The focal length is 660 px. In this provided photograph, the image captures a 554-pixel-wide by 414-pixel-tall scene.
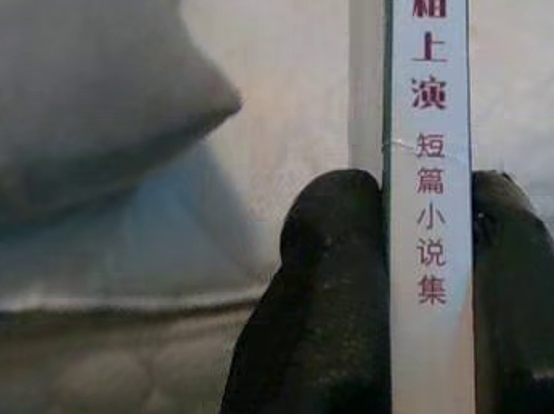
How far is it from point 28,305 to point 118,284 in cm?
5.7

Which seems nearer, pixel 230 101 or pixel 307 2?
pixel 230 101

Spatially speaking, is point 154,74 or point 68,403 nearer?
point 154,74

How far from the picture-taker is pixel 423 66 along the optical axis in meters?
0.078

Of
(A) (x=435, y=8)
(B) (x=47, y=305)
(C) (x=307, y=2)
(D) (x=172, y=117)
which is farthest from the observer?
(C) (x=307, y=2)

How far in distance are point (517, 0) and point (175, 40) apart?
1.223ft

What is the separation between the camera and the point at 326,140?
48.7 cm

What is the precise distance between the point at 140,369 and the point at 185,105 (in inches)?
8.48

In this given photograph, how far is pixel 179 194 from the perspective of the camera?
473 mm

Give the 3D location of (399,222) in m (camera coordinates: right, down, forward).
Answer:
(0.014, 0.002, 0.073)

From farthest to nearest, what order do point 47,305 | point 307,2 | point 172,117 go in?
point 307,2, point 47,305, point 172,117

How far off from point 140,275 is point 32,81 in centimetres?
15.5

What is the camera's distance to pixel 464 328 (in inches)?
2.77

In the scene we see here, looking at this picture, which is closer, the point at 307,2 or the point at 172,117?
the point at 172,117

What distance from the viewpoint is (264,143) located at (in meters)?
0.491

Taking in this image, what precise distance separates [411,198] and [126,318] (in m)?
0.418

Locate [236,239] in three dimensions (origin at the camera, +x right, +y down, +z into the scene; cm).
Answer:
(-2.6, 2.2, 45.9)

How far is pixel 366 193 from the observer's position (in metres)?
0.082

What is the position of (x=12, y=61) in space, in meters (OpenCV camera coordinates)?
(-0.140, -0.078, 0.362)

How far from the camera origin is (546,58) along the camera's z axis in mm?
524

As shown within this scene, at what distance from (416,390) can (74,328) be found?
16.98 inches

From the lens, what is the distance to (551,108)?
1.585 ft

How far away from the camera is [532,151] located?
463mm
